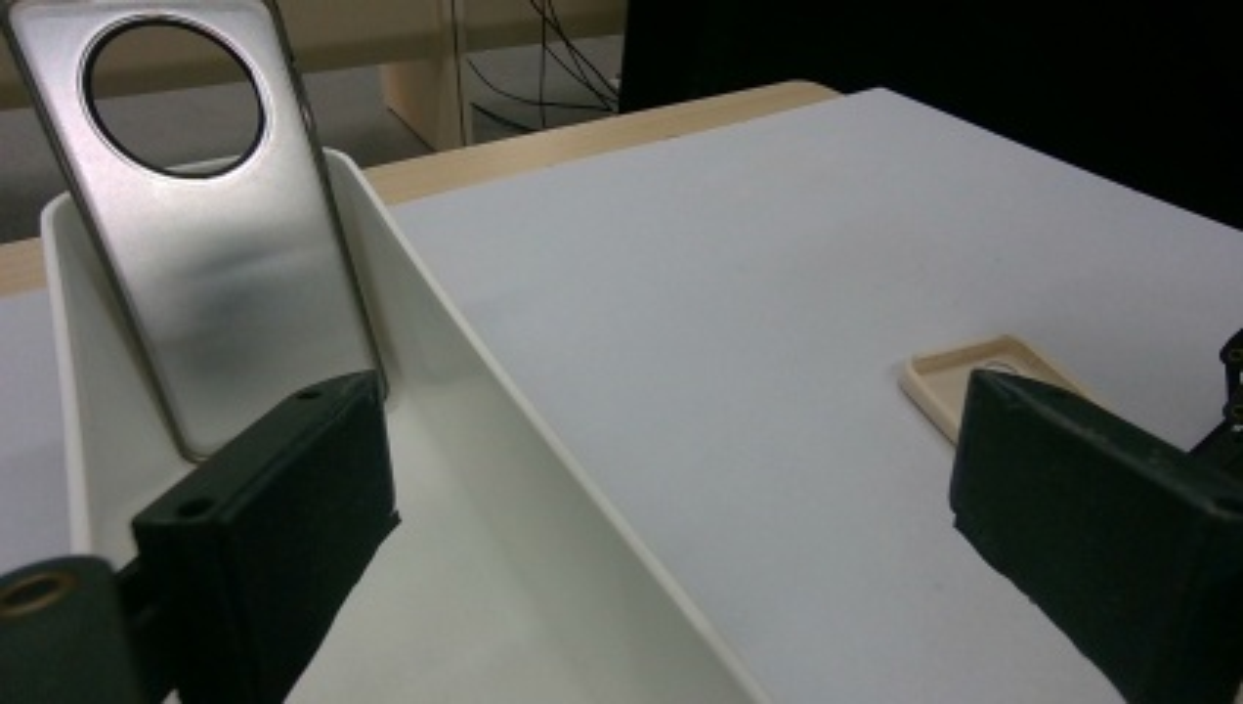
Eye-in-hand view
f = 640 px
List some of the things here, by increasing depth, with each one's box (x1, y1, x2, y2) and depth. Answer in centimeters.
1. white plastic bin: [44, 153, 765, 704]; 22.1 cm
2. silver phone case: [3, 0, 381, 461]; 23.9 cm
3. beige rectangular tray: [900, 334, 1088, 443]; 32.2 cm

